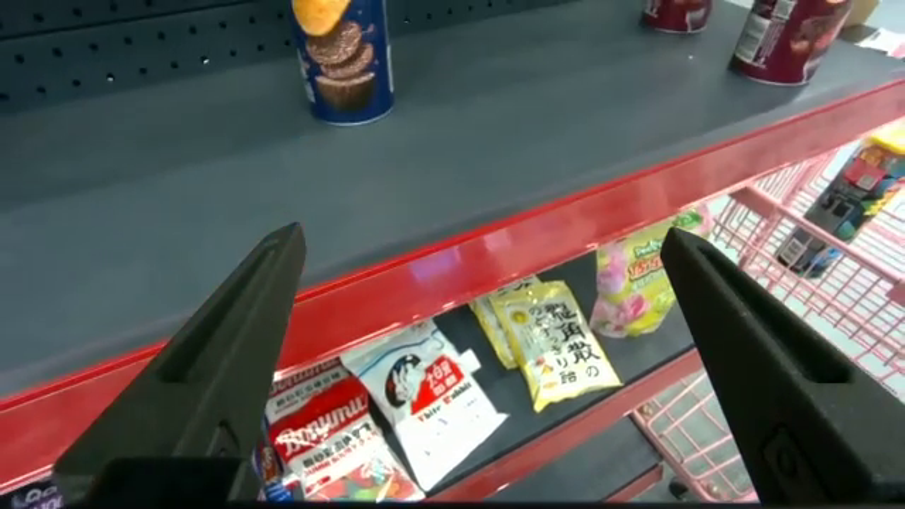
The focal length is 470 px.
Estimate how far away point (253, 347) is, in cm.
9.5
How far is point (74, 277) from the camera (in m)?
0.24
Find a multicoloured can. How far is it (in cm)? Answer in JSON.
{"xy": [341, 26], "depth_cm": 29.8}
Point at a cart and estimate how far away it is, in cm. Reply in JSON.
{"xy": [750, 235], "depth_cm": 67.1}
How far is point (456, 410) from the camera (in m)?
0.59
